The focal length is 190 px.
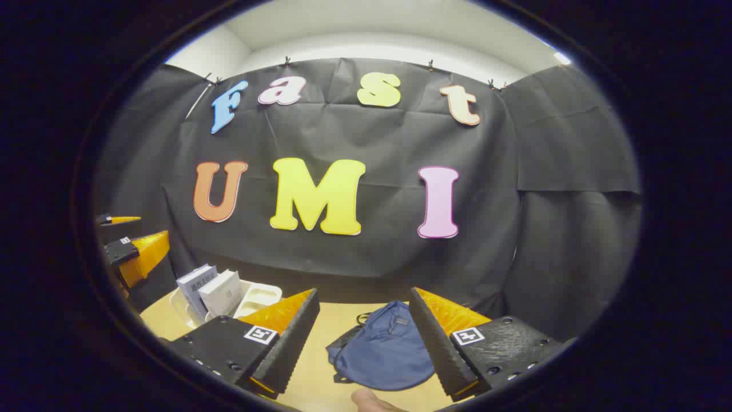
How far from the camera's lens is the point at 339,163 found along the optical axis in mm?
656

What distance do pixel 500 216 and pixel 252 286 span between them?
101.7 centimetres

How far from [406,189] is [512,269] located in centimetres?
72.7

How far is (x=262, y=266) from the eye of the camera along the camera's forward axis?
0.66m

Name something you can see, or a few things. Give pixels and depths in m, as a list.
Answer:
- wooden table (321, 337): 0.501 m
- books (211, 289): 0.295 m
- black cloth wall (355, 269): 0.679 m
- blue schoolbag (383, 352): 0.416 m

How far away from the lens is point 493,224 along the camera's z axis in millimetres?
702

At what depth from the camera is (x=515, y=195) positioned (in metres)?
0.69

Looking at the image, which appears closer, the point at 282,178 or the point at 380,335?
the point at 380,335

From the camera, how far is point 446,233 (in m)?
0.69

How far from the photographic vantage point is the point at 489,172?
678 millimetres

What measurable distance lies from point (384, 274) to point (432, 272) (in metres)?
0.20

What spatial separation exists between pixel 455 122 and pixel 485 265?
2.430 ft

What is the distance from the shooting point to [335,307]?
0.69 metres

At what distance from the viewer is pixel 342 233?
67.3 cm

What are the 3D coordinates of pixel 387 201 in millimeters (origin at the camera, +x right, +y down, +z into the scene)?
(89, -93, 676)

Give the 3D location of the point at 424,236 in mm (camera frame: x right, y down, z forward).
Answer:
(232, 53, 687)
